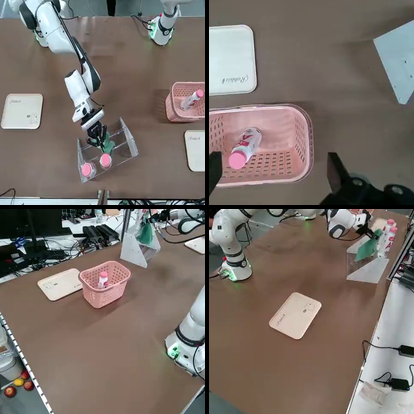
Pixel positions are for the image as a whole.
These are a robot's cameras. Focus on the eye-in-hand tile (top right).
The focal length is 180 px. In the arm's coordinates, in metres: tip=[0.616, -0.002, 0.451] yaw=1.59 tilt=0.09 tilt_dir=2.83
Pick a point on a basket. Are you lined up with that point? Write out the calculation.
Basket: pixel (304, 136)
Spot straight below the gripper: (281, 105)
Offset right in the picture ≈ 0.059 m
Offset up in the picture ≈ -0.066 m
Picture right, in the arm's axes = (cos(yaw), sin(yaw)) = (cos(1.59), sin(1.59)) = (-0.019, 1.000)
Picture up, in the arm's axes = (-sin(yaw), cos(yaw)) = (-1.000, -0.019)
Move = offset right × picture right + offset up × picture up = 0.059 × (-0.019, 1.000) + (-0.066) × (-1.000, -0.019) = (0.065, 0.060) m
Goal = tip + move = (0.616, -0.002) + (0.065, 0.060) = (0.681, 0.058) m
Length of the move = √(0.065² + 0.060²) = 0.088 m
Lined up (within 0.02 m)? 0.088 ≥ 0.02, so no
